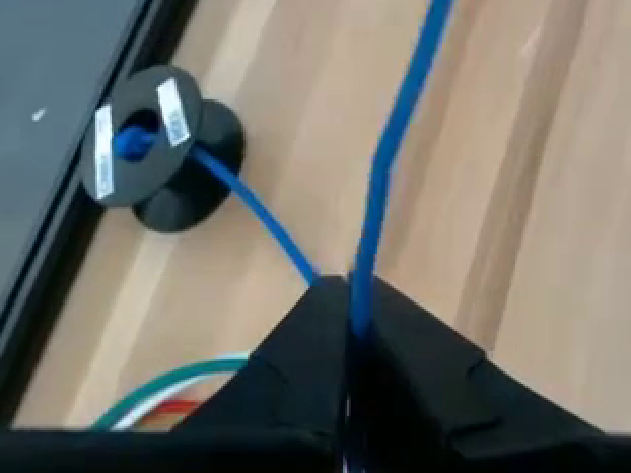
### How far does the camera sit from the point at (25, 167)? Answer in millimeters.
1769 millimeters

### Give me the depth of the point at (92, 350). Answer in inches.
11.5 inches

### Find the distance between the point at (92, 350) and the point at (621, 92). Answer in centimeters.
23.7 centimeters

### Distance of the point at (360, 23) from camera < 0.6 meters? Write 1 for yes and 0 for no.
1

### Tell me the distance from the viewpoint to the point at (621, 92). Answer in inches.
8.8 inches

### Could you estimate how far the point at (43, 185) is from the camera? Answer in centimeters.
170.1 centimeters

